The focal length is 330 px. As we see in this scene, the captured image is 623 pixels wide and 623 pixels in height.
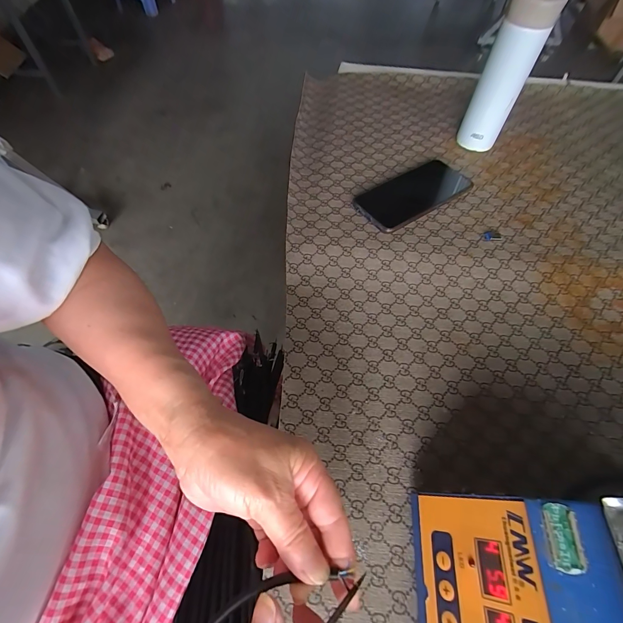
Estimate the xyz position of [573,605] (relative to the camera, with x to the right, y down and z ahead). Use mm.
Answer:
(139, 156, 174)

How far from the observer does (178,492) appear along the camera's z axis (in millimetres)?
276

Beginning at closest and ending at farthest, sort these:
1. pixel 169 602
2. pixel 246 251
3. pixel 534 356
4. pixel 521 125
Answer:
pixel 169 602 < pixel 534 356 < pixel 521 125 < pixel 246 251

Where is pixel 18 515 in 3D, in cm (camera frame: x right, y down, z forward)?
(-18.7, 13.0, 20.8)

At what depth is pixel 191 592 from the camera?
10.46 inches

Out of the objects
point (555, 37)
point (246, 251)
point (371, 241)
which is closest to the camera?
point (371, 241)

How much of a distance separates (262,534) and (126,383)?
0.13 metres

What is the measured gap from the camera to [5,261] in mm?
185

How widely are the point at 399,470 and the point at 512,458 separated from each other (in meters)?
0.10

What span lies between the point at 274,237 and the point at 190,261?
13.12 inches

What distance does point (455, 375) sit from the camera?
0.33 m

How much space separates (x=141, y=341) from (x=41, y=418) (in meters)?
0.12

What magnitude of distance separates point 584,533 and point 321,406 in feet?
0.65

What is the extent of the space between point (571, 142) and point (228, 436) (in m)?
0.63

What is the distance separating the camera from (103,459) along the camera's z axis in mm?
278

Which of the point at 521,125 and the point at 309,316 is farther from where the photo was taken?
the point at 521,125

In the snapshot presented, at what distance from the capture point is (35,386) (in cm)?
26.6

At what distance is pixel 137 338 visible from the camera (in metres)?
0.22

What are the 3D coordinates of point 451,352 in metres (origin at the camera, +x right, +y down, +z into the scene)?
(0.145, 0.043, 0.338)

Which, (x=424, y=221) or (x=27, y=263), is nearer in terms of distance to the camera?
(x=27, y=263)

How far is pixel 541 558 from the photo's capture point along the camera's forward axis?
0.18 meters

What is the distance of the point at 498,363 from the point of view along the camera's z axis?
33.0 cm

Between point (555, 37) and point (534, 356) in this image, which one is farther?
point (555, 37)
